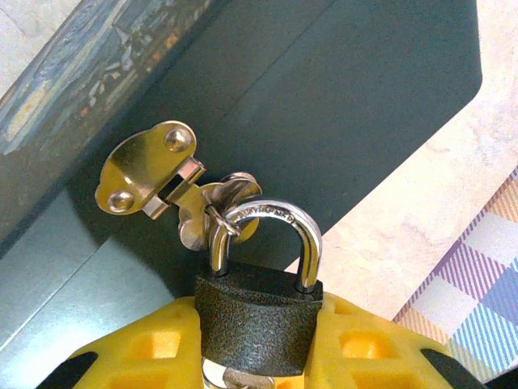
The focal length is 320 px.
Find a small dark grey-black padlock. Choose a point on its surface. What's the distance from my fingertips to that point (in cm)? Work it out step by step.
Where the fingertips would meet: at (257, 315), depth ~ 9.3 cm
Small dark grey-black padlock: at (257, 311), depth ~ 7.1 cm
Forward = object depth - fingertip depth = 7.1 - 9.3 = -2.2 cm
Right of the fingertips ~ 0.0 cm
Down from the fingertips ~ -0.9 cm
Total distance = sqrt(forward**2 + right**2 + down**2) = sqrt((-2.2)**2 + 0.0**2 + (-0.9)**2) = 2.4 cm
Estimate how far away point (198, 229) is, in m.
0.078
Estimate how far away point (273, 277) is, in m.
0.081
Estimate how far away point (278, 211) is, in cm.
7.0
